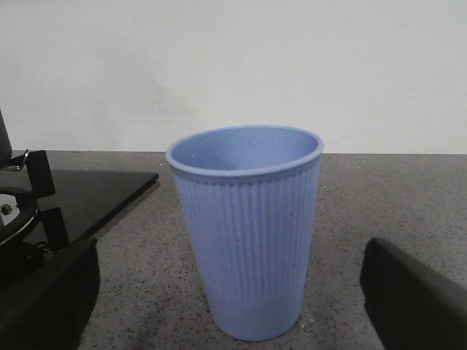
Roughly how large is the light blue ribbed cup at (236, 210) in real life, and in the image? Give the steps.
Actual size ≈ 12.4 cm
Endpoints: (221, 329), (247, 126)
Size in pixels = √((247 − 221)² + (329 − 126)²) = 205 px
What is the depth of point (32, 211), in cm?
36.3
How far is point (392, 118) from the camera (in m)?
0.45
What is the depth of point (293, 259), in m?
0.18
